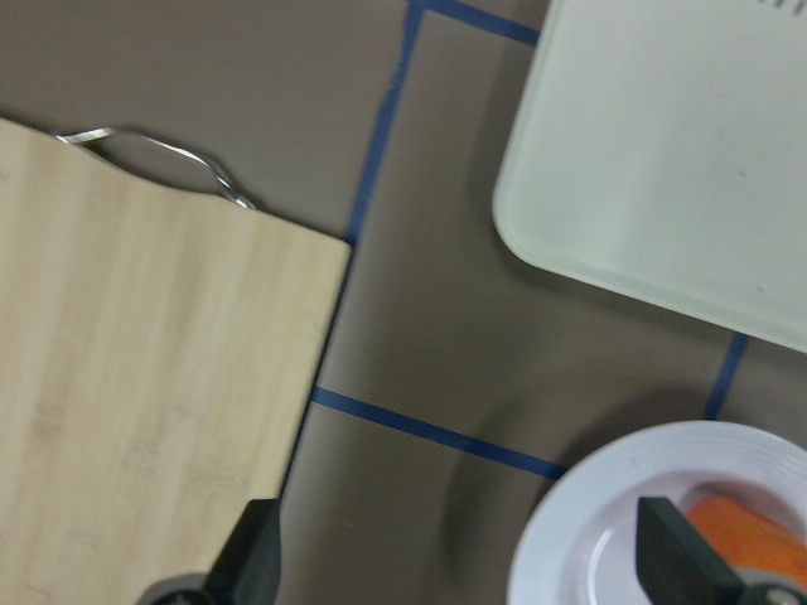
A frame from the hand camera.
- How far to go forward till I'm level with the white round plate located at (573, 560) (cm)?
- about 17.8 cm
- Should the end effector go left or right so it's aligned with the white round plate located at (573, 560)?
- right
